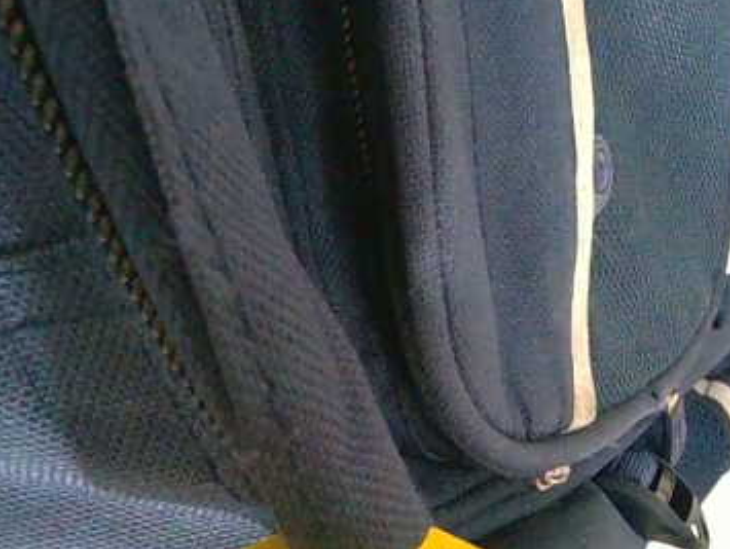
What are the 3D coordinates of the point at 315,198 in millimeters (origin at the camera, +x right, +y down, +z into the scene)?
(-7, -11, 116)

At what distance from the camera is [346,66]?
112 millimetres

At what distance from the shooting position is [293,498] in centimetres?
6.8

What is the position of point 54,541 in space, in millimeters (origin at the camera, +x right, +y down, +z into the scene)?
(-43, 37, 107)

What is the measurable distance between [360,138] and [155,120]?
5.4 centimetres

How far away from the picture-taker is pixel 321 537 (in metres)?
0.069

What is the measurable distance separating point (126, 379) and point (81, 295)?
11 mm

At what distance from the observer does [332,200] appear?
0.384 ft

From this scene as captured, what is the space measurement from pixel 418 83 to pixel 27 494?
75mm

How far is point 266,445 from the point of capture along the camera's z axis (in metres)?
0.066

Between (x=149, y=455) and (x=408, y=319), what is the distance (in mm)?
42

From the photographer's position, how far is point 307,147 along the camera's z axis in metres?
0.114

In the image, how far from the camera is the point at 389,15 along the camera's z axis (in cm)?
10.8

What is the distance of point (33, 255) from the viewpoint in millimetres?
87

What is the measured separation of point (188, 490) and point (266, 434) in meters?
0.034

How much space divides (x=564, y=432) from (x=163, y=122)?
0.343 ft

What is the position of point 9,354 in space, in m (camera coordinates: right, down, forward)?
(-0.040, 0.009, 0.090)

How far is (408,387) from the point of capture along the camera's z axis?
0.123 metres
